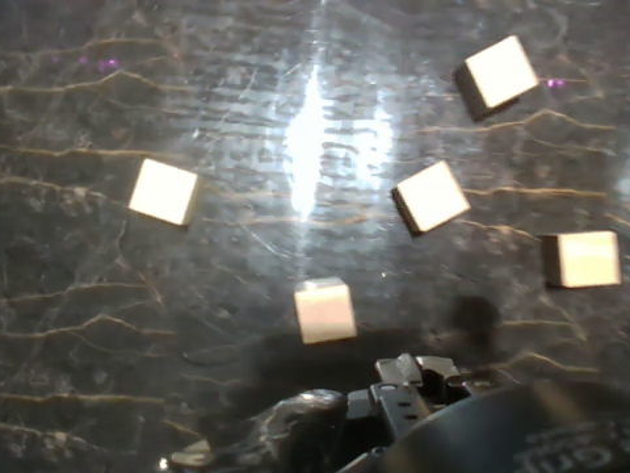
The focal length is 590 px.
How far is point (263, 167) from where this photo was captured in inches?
14.21

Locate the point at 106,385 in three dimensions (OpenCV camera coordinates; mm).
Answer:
(-125, 90, 358)

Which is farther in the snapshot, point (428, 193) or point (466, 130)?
point (466, 130)

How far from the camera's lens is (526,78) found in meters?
0.335

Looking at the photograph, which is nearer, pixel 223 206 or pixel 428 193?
pixel 428 193

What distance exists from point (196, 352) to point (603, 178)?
0.270 meters

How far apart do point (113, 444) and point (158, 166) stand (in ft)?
0.557

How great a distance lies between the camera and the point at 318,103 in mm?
362

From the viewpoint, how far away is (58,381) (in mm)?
357

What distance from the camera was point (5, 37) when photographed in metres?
0.357

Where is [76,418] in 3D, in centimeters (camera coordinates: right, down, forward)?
(-14.3, 10.9, 35.7)

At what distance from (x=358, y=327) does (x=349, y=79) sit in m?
0.151

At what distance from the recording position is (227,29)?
0.361 metres

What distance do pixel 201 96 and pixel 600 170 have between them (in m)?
0.247

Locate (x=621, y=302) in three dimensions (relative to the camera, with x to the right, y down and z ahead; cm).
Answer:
(18.7, 4.1, 36.6)

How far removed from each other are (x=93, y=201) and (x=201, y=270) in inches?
3.01

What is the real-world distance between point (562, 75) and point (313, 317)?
21.1 centimetres

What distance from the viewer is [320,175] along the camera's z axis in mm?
362

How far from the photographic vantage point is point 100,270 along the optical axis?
0.358 m

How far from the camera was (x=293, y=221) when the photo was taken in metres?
0.361

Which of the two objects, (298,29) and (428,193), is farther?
(298,29)
